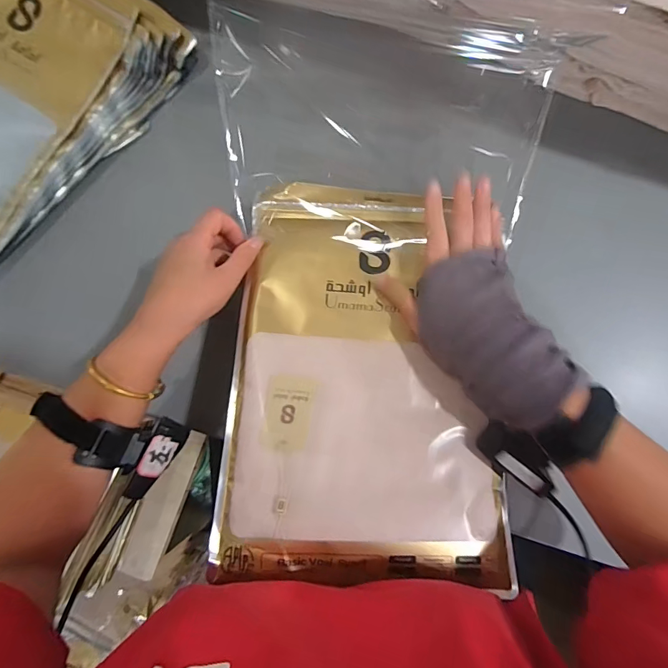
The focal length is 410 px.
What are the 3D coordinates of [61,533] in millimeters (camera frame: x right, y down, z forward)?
(-203, 150, 327)

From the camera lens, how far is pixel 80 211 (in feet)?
1.640

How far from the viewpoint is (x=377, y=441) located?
13.98 inches

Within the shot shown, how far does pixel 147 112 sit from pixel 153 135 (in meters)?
0.025

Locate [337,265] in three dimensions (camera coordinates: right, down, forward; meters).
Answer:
(0.006, -0.066, 0.396)

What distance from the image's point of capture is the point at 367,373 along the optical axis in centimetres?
36.8

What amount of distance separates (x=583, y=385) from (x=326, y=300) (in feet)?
0.750

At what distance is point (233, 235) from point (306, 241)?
0.072 m

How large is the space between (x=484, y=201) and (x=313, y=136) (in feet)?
0.766

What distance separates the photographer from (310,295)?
38.8 centimetres

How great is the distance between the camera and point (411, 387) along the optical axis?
0.369m

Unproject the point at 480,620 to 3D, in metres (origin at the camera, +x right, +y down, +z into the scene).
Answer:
(0.091, 0.177, 0.243)

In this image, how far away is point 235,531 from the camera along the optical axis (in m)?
0.325

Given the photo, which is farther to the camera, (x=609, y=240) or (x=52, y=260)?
(x=609, y=240)

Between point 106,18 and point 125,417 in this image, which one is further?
point 106,18

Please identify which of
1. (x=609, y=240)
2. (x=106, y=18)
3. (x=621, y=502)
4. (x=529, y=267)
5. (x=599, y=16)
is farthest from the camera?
(x=529, y=267)

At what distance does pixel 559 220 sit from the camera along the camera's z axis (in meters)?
0.619

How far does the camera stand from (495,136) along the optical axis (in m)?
0.447

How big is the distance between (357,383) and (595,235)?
0.477m

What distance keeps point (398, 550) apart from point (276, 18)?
1.733ft

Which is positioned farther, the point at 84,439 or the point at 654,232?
the point at 654,232

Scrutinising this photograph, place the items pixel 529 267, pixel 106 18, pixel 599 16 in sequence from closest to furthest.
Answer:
pixel 599 16
pixel 106 18
pixel 529 267

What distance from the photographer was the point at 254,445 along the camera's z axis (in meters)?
0.350
